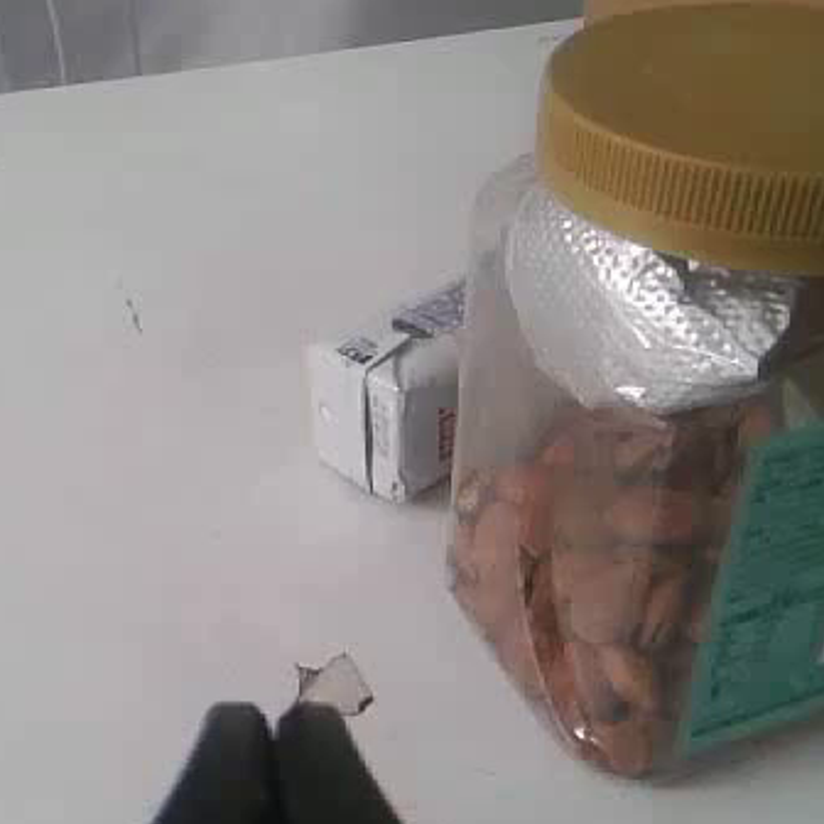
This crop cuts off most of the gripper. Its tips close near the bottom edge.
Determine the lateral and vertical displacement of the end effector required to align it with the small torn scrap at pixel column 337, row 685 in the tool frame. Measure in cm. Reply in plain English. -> To center the small torn scrap at pixel column 337, row 685 on the tool axis, the gripper moves 2 centimetres right and 9 centimetres down.
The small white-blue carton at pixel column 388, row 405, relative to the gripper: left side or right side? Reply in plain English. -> Relative to my fingers, the small white-blue carton at pixel column 388, row 405 is on my right.
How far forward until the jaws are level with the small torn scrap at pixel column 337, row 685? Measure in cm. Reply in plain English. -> The approach-axis offset between the TCP and the small torn scrap at pixel column 337, row 685 is 18 centimetres.
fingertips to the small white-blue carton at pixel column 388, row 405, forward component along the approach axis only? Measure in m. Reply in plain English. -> Depth-wise, along the approach, the small white-blue carton at pixel column 388, row 405 lies in front of the fingers by 0.24 metres.
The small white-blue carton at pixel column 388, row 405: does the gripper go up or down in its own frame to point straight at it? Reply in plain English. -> For pointing at the small white-blue carton at pixel column 388, row 405, the required vertical shift in the gripper's own frame is down.
